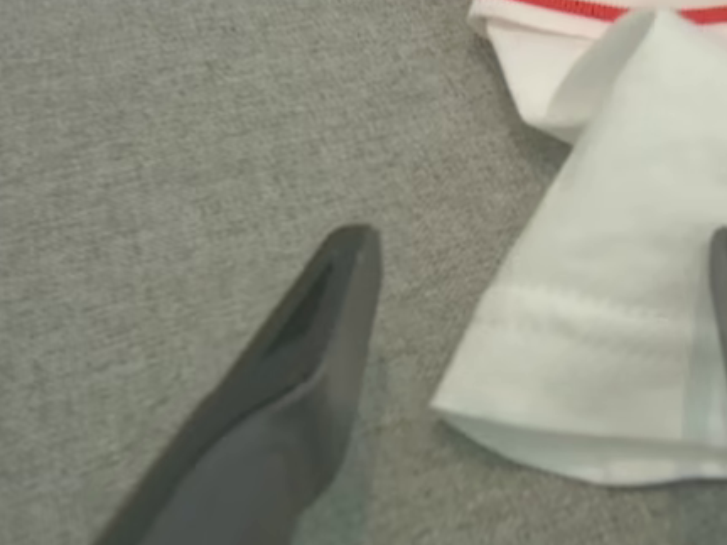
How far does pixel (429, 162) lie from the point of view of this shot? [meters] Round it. 0.14
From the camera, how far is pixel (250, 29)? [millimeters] 157
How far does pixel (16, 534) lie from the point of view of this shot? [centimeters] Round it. 11
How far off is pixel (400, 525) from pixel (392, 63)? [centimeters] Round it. 8
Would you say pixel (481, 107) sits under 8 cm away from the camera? No.
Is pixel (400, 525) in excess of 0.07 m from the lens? Yes.
